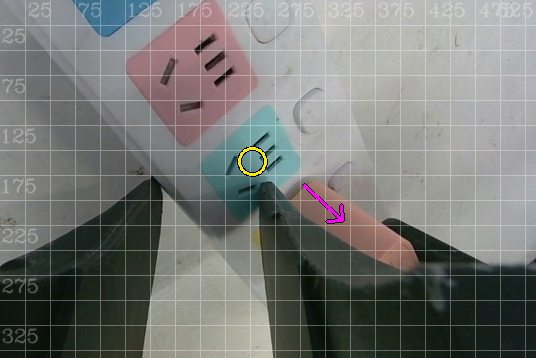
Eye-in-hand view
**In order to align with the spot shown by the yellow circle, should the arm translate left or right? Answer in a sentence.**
I'm going with right.

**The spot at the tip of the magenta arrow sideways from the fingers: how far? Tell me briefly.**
Maybe 4.8 cm to the right.

